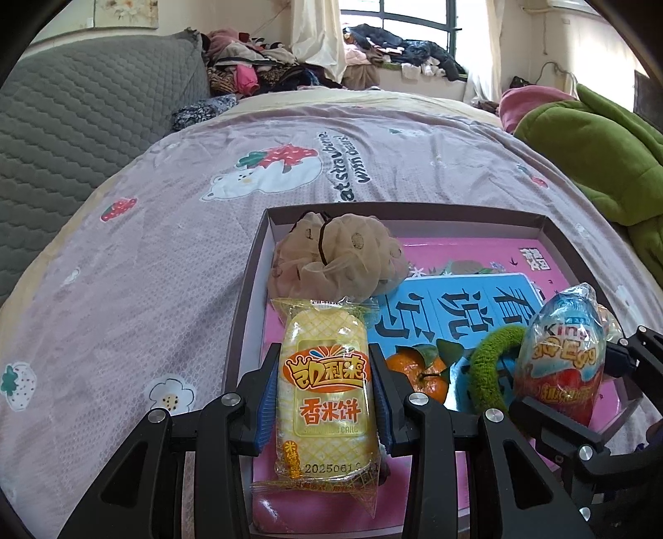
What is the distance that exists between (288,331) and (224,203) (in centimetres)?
21.1

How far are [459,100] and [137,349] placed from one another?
3.07 meters

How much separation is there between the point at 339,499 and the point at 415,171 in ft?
1.16

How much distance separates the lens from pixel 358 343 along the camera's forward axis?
10.7 cm

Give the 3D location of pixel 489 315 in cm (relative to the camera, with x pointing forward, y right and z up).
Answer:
(16.0, 11.9, -2.3)

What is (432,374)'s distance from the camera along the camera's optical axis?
110 millimetres

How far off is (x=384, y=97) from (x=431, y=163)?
85.6 cm

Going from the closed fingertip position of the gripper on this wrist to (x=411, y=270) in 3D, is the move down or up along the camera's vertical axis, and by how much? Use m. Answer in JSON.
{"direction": "up", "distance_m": 0.045}

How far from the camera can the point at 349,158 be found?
1.076 feet

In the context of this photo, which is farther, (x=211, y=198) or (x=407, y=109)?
(x=407, y=109)

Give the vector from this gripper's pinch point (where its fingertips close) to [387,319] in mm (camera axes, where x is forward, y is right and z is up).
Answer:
(33, 40, 12)

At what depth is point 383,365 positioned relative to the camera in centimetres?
9.9

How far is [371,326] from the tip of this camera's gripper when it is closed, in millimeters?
41

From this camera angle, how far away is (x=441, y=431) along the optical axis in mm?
61

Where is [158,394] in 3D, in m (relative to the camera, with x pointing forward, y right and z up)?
(0.124, -0.106, -0.069)

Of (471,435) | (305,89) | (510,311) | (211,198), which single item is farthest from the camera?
(305,89)

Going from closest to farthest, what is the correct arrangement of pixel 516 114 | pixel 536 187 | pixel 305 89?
pixel 536 187, pixel 516 114, pixel 305 89

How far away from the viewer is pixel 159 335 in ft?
0.50

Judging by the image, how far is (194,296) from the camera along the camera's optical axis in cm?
17.6

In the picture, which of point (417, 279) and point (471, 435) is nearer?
point (471, 435)

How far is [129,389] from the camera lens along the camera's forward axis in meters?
0.12

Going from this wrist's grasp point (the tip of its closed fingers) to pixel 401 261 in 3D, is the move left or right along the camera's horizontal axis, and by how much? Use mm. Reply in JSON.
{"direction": "right", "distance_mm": 48}

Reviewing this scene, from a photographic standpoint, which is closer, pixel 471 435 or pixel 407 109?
pixel 471 435

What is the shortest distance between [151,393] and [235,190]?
0.787 ft

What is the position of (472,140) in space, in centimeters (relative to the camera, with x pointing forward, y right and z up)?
(41.4, 30.5, 30.3)

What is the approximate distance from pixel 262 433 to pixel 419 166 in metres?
0.36

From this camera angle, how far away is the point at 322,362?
0.327ft
